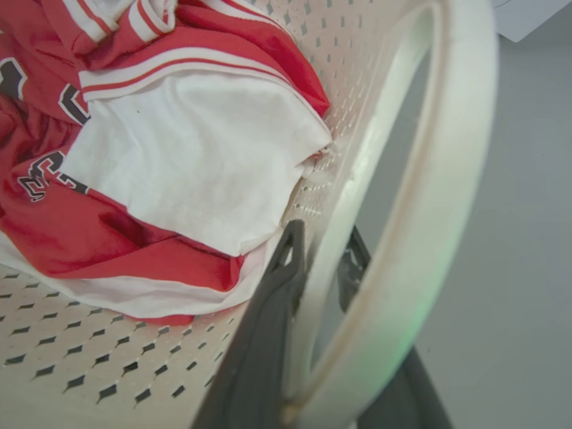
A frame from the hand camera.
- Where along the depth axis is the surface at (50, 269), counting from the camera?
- Somewhere near 0.197 m.
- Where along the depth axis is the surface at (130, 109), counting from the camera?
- Somewhere near 0.204 m.
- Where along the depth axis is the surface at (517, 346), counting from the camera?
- Somewhere near 0.256 m.
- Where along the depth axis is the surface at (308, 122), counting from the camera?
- Somewhere near 0.203 m.
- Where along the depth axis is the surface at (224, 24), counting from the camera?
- Somewhere near 0.210 m.
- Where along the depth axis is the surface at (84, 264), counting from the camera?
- Somewhere near 0.202 m.
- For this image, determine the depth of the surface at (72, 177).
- 0.196 m from the camera.
